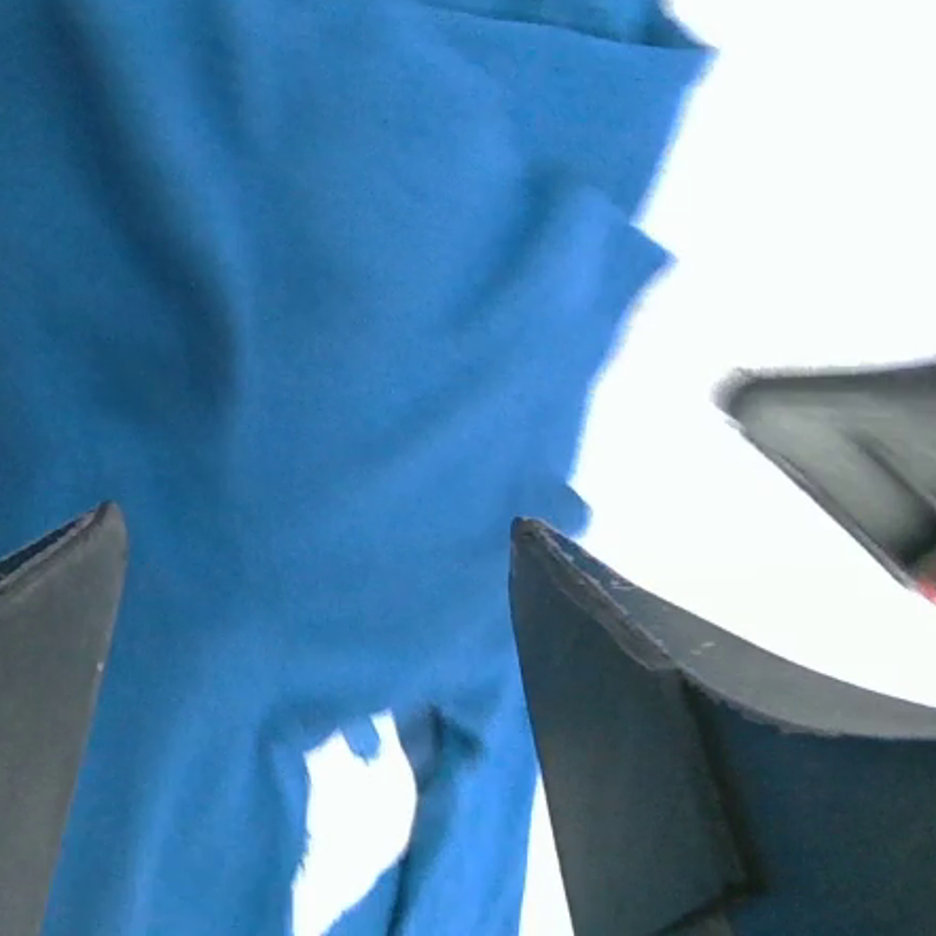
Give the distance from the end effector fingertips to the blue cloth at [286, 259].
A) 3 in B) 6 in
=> A
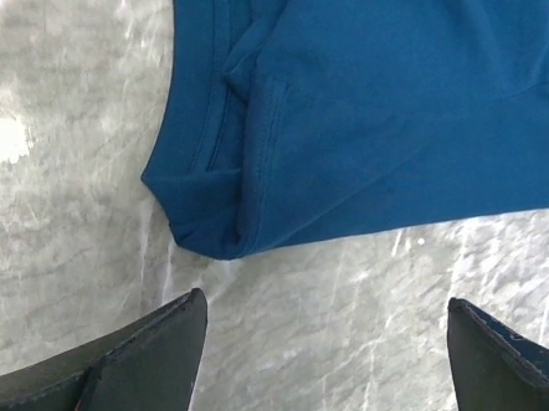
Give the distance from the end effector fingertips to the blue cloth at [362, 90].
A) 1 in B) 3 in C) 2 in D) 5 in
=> D
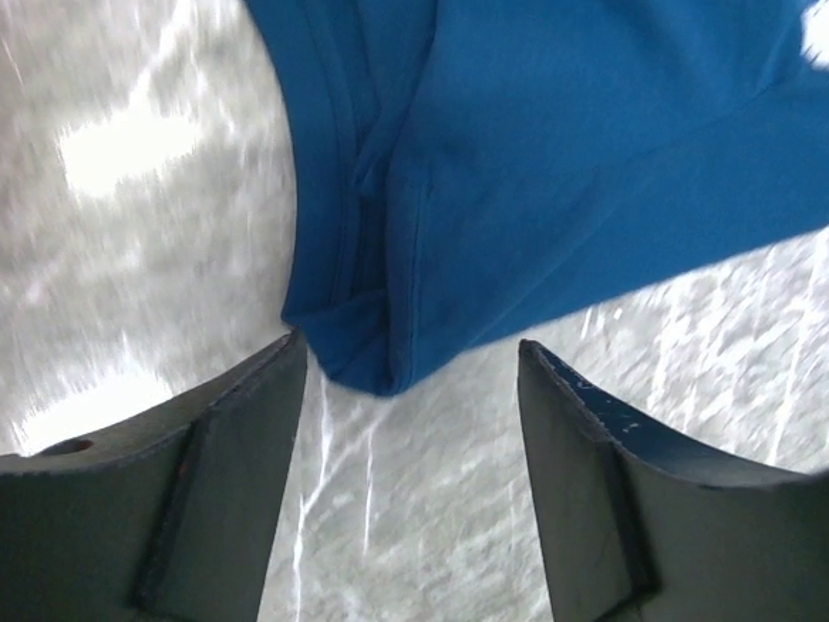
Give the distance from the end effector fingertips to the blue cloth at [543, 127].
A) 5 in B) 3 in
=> A
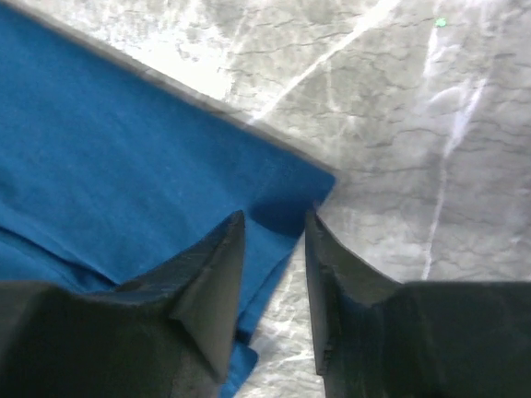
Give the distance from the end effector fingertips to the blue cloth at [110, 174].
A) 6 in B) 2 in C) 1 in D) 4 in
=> D
